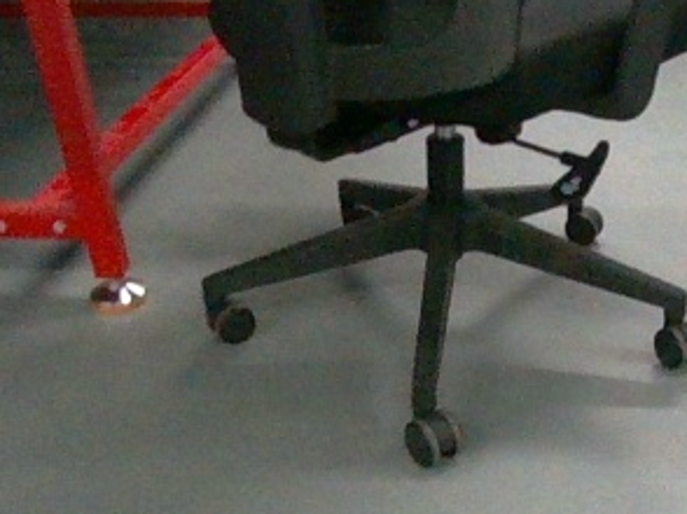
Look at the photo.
Is the distance from the camera to the spot at [344, 10] greater than the distance to the spot at [33, 274]? Reply YES or NO. NO
How much distance separates the camera from the spot at [267, 248]? Roughly is fine. 1.5 m
Looking at this photo, would you say the spot at [96, 290] is nearer to the camera than the spot at [494, 396]? Reply YES or NO. NO
